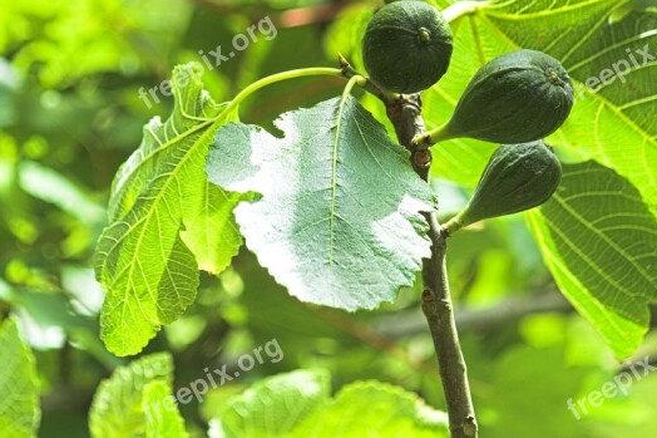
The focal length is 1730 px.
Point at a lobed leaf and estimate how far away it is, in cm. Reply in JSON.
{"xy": [161, 222], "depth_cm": 54.5}
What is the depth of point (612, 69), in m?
0.599
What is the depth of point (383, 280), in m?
0.484
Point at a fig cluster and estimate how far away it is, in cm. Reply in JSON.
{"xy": [480, 108], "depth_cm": 51.9}
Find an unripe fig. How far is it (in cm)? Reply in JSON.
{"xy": [510, 101], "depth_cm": 51.2}
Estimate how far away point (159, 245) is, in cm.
54.8
